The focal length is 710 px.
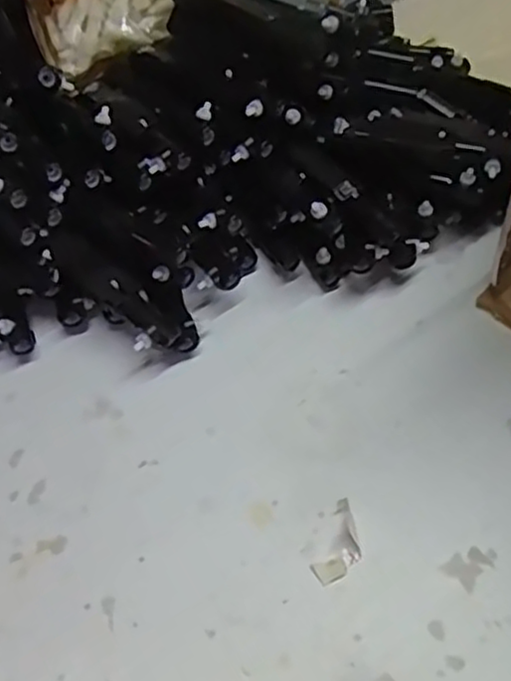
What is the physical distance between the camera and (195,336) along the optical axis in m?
0.45

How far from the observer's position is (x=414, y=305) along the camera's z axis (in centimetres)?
47.3

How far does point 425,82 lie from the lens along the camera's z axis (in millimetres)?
532

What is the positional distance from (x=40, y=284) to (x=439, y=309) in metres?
0.26

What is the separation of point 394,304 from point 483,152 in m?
0.11

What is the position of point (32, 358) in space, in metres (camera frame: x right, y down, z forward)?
(-0.145, 0.011, 0.461)

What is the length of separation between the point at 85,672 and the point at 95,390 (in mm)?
158

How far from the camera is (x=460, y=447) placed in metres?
0.42

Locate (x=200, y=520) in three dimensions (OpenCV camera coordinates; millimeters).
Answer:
(-30, 98, 396)

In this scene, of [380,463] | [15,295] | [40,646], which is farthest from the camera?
[15,295]

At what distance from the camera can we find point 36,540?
39.5cm

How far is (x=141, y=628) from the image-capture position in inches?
14.53

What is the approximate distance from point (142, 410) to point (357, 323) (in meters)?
0.15

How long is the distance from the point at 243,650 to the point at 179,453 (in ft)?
0.36

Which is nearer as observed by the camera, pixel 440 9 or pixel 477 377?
pixel 477 377

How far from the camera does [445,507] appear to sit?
0.40 metres

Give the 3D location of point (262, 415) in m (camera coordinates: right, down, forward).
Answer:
(0.004, 0.045, 0.432)

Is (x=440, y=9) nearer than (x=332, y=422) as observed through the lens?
No

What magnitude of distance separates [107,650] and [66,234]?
0.817 feet

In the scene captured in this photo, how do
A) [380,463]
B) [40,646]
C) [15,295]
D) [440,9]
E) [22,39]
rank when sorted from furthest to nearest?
[440,9], [22,39], [15,295], [380,463], [40,646]

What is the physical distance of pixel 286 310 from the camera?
480 millimetres

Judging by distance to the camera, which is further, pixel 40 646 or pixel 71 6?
pixel 71 6

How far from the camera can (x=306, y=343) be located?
46.2 cm
